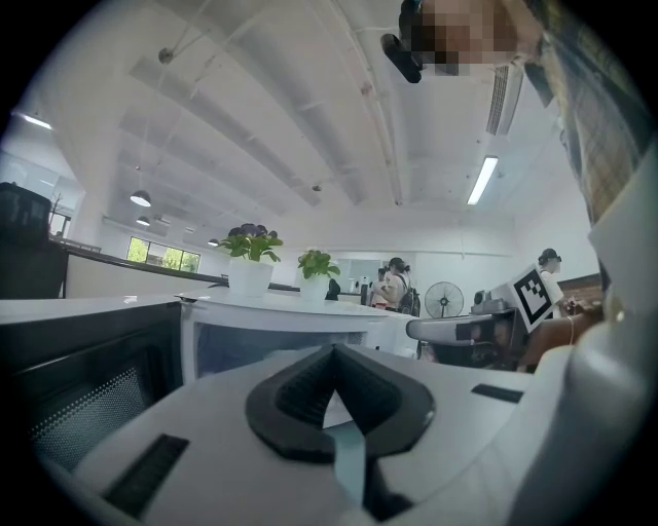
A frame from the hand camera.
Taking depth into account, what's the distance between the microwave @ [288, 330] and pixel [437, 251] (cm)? 397 cm
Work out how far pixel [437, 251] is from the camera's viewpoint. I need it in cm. 321 cm
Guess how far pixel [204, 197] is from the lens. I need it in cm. 365 cm
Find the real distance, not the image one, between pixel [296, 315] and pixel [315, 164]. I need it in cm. 360 cm
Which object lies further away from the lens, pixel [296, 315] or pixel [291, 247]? pixel [291, 247]
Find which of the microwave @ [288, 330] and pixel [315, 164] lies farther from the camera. pixel [315, 164]
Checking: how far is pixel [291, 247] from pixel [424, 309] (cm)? 394 cm
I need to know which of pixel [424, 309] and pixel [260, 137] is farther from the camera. pixel [424, 309]
